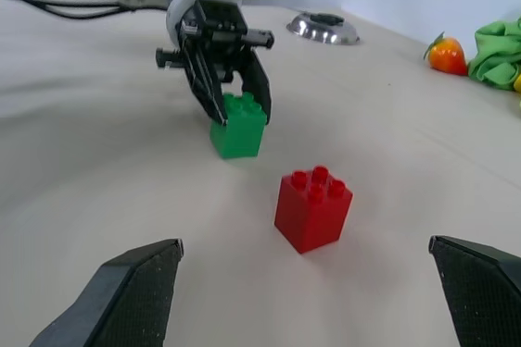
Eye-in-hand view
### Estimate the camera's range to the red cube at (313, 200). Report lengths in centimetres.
It's 22.0 centimetres away.

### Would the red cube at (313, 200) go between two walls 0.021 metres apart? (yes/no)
No.

